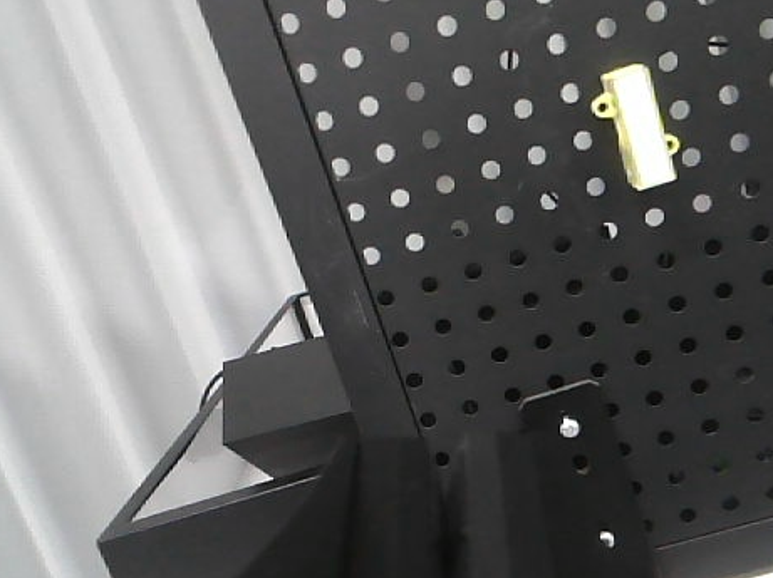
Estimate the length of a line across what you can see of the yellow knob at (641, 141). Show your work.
Actual span ~ 3.8 cm
Edge pixels: (612, 69), (659, 184)
Apparent span = sqrt((659 - 612)**2 + (184 - 69)**2) = 124 px
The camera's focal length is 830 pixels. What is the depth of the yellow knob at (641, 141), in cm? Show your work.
Depth = focal length * actual span / apparent span = 830 * 3.8 / 124 = 25.4 cm
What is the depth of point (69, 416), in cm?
106.9
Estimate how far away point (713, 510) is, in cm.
30.2
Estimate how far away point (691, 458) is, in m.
0.297
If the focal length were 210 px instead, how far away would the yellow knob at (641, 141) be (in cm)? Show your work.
Depth = focal length * actual span / apparent span = 210 * 3.8 / 124 = 6.4 cm
